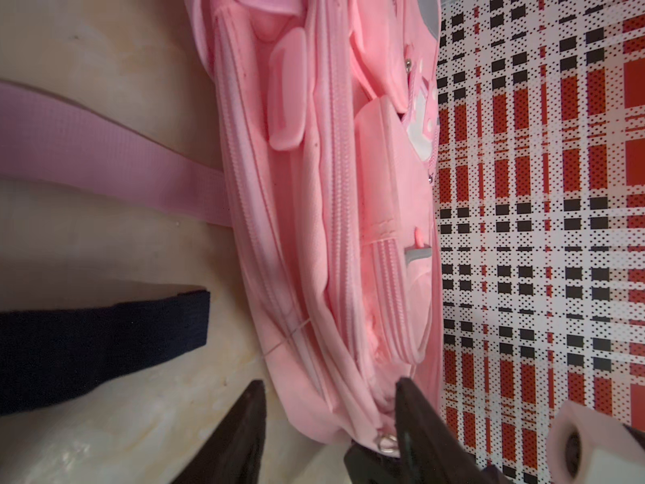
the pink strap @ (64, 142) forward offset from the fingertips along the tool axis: 31 millimetres
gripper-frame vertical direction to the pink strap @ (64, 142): up
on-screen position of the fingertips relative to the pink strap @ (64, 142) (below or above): below
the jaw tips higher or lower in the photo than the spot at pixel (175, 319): lower
